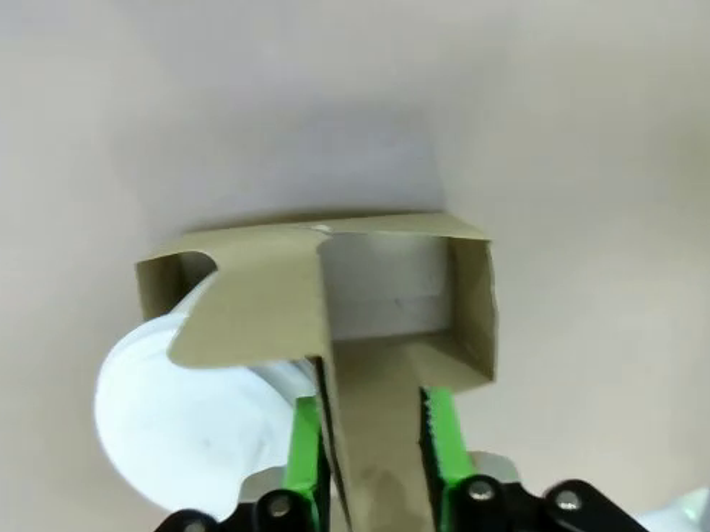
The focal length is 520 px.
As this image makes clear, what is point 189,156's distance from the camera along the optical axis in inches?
12.42

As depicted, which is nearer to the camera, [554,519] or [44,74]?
[554,519]

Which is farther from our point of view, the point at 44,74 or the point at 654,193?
the point at 654,193

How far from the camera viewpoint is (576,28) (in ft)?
1.046

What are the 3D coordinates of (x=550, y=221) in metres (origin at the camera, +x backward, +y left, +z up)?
(-0.347, -0.136, 0.032)

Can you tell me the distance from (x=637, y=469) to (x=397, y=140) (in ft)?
1.182

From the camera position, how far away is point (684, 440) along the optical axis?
40.7 cm

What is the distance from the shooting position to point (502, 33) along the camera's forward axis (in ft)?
1.037

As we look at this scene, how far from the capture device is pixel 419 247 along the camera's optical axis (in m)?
0.343

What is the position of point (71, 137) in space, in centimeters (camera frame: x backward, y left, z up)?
(-30.4, 18.6, 8.7)

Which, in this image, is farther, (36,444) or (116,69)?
(36,444)

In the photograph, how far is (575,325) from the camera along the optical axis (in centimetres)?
36.7

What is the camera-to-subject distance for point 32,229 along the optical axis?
1.029 feet

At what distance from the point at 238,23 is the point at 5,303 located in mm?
255

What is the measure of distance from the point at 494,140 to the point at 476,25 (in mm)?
78

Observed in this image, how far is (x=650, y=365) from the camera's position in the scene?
1.255 ft

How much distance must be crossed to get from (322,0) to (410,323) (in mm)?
221

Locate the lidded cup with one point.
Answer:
(181, 417)
